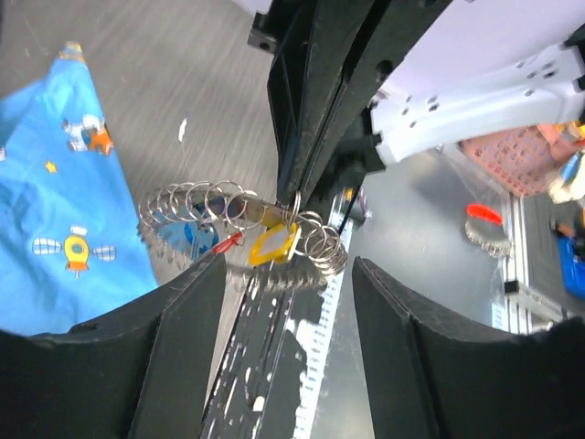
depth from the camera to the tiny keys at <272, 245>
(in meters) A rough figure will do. 0.20 m
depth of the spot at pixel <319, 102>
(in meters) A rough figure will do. 0.17 m
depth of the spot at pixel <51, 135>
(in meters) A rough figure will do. 0.36 m
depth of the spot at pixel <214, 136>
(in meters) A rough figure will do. 0.48 m
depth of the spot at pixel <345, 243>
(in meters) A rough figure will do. 0.53 m
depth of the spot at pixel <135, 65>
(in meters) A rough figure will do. 0.46 m
